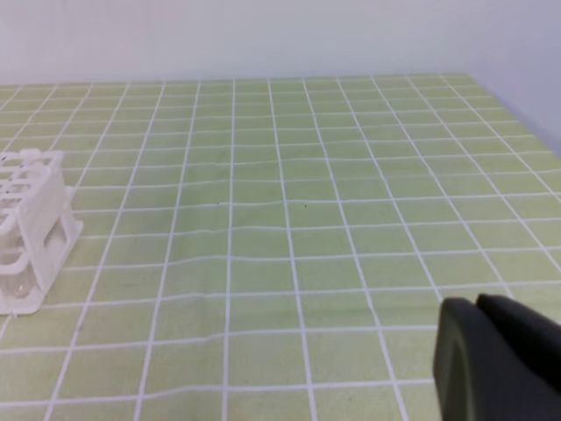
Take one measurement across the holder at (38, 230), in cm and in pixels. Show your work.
Physical span ≈ 10.9 cm
Edges: (41, 151), (41, 303)
Span in pixels = 303 - 151 = 152 px
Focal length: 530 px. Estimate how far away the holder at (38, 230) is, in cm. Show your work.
Depth = focal length × physical span / span in pixels = 530 × 10.9 / 152 = 38.0 cm
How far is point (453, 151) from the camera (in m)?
0.552
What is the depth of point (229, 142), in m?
0.573
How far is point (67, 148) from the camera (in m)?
0.561
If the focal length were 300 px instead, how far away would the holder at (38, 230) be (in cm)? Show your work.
Depth = focal length × physical span / span in pixels = 300 × 10.9 / 152 = 21.5 cm
